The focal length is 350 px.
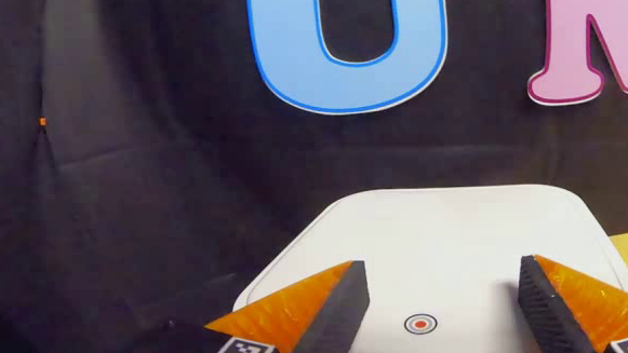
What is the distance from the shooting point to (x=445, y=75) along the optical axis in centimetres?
41.5

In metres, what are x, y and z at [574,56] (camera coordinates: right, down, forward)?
(0.338, -0.177, 0.334)

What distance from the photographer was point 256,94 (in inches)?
20.74

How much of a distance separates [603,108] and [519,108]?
136mm

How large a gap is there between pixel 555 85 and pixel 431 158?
0.22 metres

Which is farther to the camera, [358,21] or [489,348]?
[358,21]

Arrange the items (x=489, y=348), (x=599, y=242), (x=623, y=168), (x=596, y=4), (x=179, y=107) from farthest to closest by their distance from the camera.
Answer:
(x=179, y=107) > (x=623, y=168) > (x=596, y=4) > (x=599, y=242) > (x=489, y=348)

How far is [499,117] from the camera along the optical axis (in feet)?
1.38

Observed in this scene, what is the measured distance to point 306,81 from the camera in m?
0.48

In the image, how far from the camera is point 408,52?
413 millimetres

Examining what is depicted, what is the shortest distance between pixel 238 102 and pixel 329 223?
14.02 inches

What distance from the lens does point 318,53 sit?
45.6 cm

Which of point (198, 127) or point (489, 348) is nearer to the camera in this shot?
point (489, 348)

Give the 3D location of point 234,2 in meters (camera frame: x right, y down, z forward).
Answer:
(-0.145, -0.283, 0.463)

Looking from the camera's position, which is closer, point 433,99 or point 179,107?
point 433,99

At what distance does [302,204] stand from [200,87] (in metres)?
0.29

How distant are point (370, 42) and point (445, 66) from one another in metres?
0.11

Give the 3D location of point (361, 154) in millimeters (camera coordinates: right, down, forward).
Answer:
(72, -37, 520)

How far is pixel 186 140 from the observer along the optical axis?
0.63 meters

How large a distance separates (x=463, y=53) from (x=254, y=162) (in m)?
0.39

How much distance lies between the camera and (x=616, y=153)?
0.38 meters

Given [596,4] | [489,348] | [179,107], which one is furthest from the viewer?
[179,107]

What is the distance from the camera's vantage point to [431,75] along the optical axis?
417 mm
